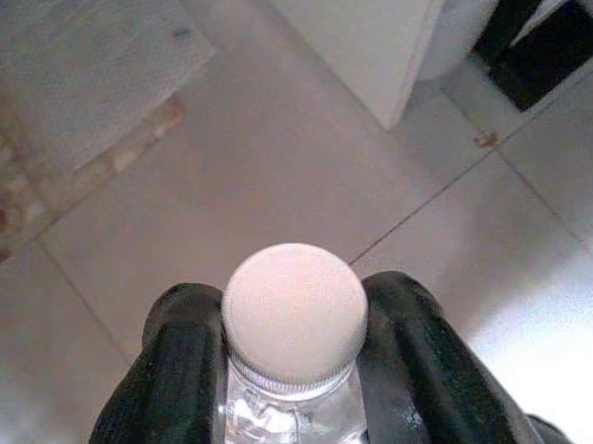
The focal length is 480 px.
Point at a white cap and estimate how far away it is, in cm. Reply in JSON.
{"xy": [295, 302], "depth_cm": 8.6}
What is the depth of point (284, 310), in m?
0.09
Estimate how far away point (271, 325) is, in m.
0.08
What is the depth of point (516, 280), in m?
0.62
